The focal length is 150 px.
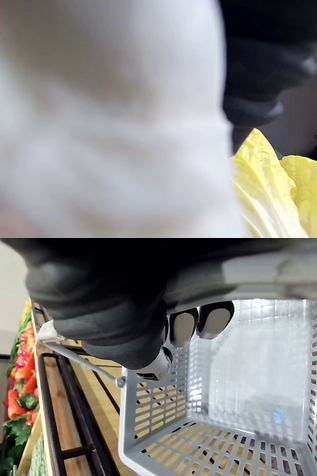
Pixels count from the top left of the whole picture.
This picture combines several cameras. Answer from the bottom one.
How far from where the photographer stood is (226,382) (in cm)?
32.6

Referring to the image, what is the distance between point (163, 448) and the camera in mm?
276

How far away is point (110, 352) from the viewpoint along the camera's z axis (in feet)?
0.247

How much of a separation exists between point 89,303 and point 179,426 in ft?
1.130

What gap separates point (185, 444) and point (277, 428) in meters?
0.168

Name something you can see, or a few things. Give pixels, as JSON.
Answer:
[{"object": "thin handle", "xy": [79, 357]}]

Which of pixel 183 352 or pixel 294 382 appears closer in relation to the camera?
pixel 294 382

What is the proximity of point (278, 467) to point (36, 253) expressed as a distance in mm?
320

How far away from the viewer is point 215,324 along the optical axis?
98 millimetres

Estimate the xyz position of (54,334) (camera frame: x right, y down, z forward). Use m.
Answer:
(-0.068, -0.019, 0.102)

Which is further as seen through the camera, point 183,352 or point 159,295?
point 183,352

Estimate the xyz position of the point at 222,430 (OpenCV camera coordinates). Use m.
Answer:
(0.142, 0.142, 0.311)

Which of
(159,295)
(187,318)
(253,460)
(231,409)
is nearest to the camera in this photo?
(159,295)

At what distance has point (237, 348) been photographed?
1.021 feet

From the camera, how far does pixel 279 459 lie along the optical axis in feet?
0.723

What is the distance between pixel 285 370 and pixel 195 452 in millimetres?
215

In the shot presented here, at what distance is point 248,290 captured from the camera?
0.067 m

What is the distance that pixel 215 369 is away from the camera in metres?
0.341
